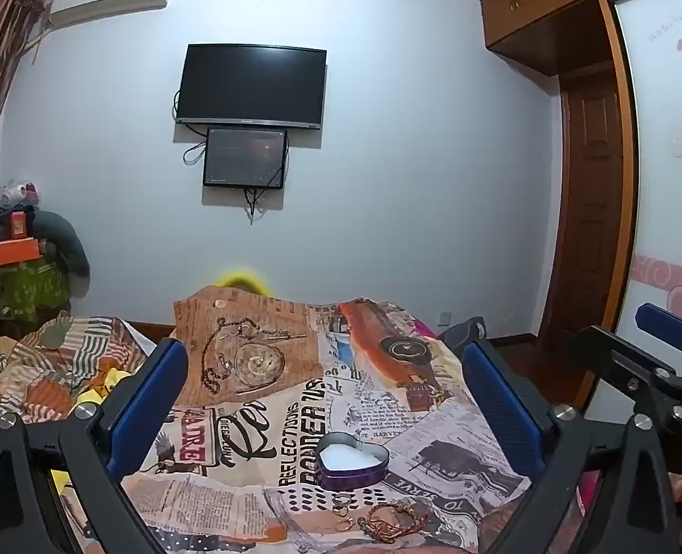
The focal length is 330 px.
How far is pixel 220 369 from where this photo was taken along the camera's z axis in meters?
0.73

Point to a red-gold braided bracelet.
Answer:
(393, 523)

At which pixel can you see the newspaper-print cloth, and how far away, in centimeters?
(271, 411), 54.7 centimeters

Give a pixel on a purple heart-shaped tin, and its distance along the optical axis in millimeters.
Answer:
[352, 459], 397 millimeters

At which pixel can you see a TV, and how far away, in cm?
(252, 86), 134.9 cm

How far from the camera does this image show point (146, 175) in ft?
4.59

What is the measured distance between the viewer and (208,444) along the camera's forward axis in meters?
0.41

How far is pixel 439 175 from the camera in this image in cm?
174.7

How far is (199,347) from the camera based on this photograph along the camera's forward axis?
77.0 centimetres

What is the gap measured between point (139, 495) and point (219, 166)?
1.42 metres

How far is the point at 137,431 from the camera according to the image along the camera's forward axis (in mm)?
74

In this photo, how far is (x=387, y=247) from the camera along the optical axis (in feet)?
5.85

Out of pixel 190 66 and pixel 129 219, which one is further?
pixel 129 219

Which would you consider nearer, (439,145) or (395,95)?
(395,95)

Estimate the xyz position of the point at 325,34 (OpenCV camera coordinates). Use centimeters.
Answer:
(-7.1, -129.5, 141.2)

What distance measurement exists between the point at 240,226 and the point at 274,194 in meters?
0.24

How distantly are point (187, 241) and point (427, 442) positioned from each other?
1480mm

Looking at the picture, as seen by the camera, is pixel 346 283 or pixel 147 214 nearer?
pixel 147 214

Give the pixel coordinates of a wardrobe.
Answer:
(671, 171)

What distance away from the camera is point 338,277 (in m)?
1.76

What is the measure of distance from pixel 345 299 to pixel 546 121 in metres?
1.91

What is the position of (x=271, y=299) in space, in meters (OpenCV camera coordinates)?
(-0.230, 0.078, 1.079)
